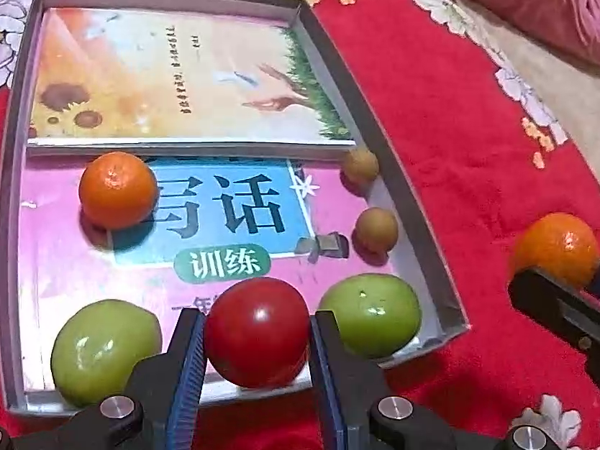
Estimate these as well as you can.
<question>In standard pixel coordinates, does the small red tomato near x=256, y=331 have a larger x-coordinate than the green oval fruit near x=100, y=344?</question>
<answer>Yes.</answer>
<question>Plotting raw top-origin pixel (x, y) centers on a standard y-up chart, which point sits nearer the chart's bottom, the small red tomato near x=256, y=331 or the orange near x=116, y=185?</question>
<answer>The orange.</answer>
<question>With the photo rotated by two full turns, is the small red tomato near x=256, y=331 to the right or left of the green oval fruit near x=100, y=344?</question>
<answer>Right.</answer>
<question>If this image were a map with north pointing down, which of the orange near x=116, y=185 or the small red tomato near x=256, y=331 would lie further north?</question>
<answer>The small red tomato.</answer>
